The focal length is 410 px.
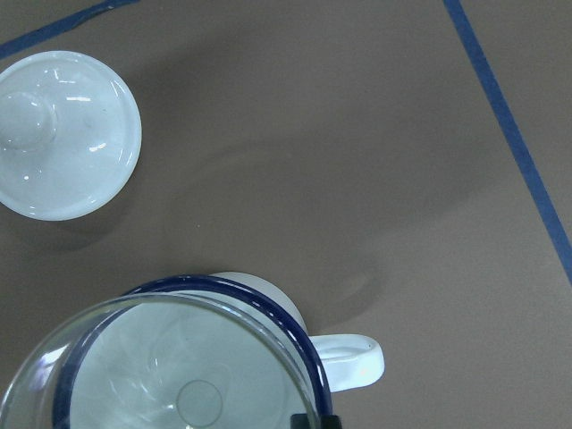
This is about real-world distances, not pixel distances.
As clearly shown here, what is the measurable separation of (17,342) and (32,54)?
0.624ft

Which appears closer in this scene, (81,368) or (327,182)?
(81,368)

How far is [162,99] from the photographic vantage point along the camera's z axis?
0.271 metres

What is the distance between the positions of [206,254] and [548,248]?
21.3cm

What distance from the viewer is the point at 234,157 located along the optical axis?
26.7 cm

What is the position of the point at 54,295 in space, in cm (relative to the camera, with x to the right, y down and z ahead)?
(-14.9, 5.1, 26.6)

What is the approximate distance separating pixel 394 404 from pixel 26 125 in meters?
0.280

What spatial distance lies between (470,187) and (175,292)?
188 mm

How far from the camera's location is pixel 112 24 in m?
0.276

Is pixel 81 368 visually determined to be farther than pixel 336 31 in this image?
No

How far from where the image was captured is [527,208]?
257 millimetres

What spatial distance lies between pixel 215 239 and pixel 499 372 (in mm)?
193

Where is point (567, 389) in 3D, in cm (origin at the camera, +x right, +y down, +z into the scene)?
(17.1, 10.5, 25.0)

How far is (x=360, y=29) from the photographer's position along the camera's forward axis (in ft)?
0.881

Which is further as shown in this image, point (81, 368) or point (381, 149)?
point (381, 149)

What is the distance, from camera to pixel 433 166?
26.1 centimetres

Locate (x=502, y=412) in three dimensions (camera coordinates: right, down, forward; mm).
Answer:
(132, 119, 251)

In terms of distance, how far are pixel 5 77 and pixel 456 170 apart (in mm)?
287

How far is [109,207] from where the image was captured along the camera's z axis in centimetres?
26.9

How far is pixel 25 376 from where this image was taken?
180 millimetres

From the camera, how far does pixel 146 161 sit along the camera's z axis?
270 millimetres
